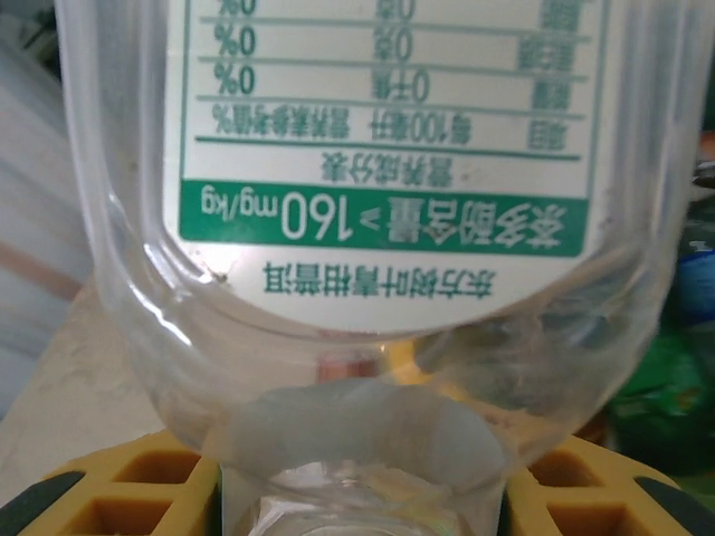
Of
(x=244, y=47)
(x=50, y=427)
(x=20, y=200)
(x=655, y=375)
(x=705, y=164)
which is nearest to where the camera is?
(x=244, y=47)

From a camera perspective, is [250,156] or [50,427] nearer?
[250,156]

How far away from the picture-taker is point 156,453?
67 millimetres

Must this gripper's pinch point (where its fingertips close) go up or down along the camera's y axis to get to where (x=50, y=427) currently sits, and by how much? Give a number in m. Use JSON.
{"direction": "down", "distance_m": 0.188}

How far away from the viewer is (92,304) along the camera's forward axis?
693 mm

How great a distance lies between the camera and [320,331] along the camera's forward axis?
58 millimetres

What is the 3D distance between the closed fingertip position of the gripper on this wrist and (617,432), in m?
0.252

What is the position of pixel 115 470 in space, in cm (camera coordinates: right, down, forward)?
(-3.4, 2.9, 6.1)

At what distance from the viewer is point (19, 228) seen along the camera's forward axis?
0.690 meters

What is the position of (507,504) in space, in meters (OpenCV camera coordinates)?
(0.020, 0.032, 0.058)

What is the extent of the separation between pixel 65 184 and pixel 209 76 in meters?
0.849

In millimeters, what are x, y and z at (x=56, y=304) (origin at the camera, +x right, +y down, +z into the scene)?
(-516, 68, 755)

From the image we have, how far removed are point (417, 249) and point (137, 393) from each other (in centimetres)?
62.3

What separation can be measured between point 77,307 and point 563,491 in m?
0.799

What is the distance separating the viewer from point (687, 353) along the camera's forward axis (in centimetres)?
26.7

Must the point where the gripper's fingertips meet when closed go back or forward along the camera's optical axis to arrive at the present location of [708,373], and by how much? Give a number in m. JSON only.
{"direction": "forward", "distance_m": 0.168}

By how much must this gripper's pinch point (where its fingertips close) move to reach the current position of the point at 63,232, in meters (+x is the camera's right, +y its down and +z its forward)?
(-0.503, -0.090, 0.658)

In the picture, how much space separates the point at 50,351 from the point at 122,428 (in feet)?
0.718

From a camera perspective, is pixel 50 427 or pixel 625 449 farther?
pixel 50 427

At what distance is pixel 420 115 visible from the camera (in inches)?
2.14

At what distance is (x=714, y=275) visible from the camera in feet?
0.841

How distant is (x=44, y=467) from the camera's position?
0.568 m

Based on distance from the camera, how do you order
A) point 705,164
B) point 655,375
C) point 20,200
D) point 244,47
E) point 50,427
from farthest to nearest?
point 20,200 > point 50,427 > point 655,375 > point 705,164 > point 244,47

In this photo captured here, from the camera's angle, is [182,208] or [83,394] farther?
[83,394]

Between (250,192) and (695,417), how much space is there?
31.6 centimetres

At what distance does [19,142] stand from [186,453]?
0.814 m

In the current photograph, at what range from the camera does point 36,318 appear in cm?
72.7
